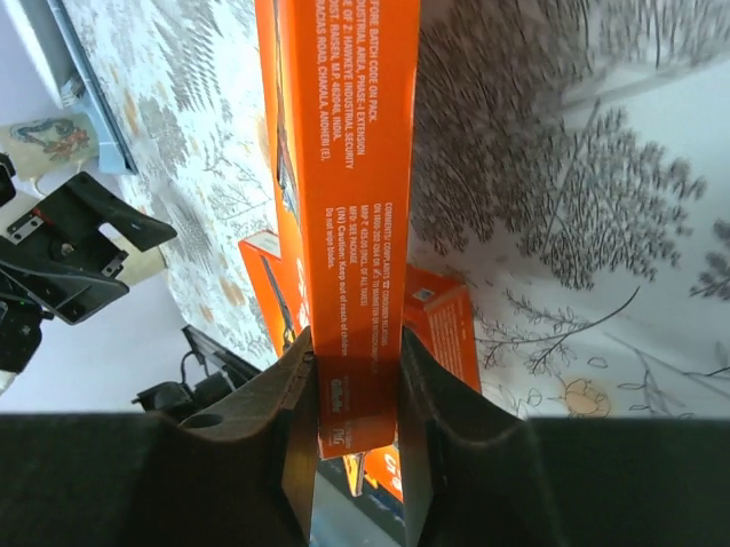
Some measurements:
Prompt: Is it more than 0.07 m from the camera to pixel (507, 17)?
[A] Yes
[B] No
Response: A

